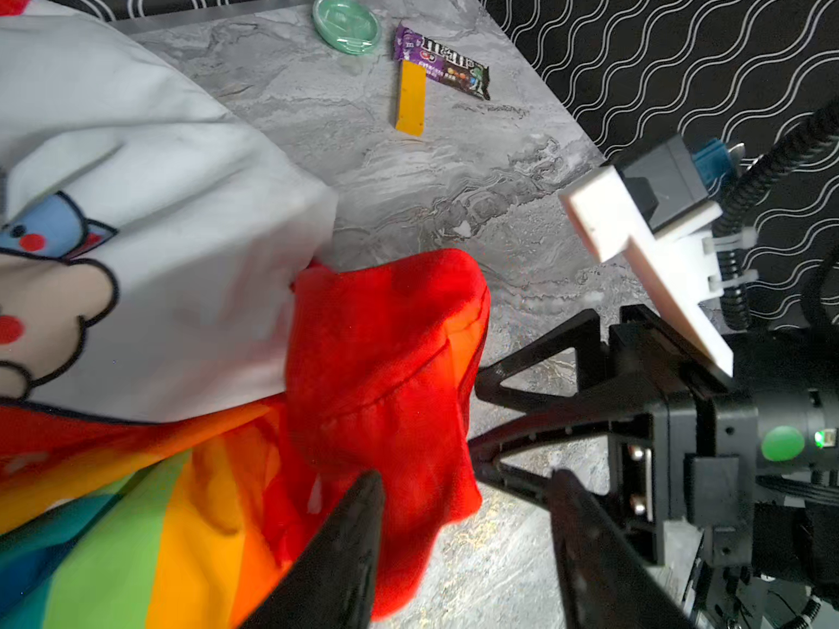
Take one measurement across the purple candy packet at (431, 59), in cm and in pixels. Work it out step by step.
True size ≈ 12.4 cm
Endpoints: (395, 41), (488, 87)
Size in pixels = √((488 - 395)² + (87 - 41)²) = 104 px
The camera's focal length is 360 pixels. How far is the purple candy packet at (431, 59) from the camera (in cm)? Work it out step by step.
Depth = focal length · true size / size in pixels = 360 · 12.4 / 104 = 42.9 cm
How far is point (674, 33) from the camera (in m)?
0.469
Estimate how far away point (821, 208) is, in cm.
45.2
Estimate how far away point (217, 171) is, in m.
0.249
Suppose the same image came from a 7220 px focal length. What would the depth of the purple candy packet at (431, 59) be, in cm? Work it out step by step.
Depth = focal length · true size / size in pixels = 7220 · 12.4 / 104 = 860.8 cm
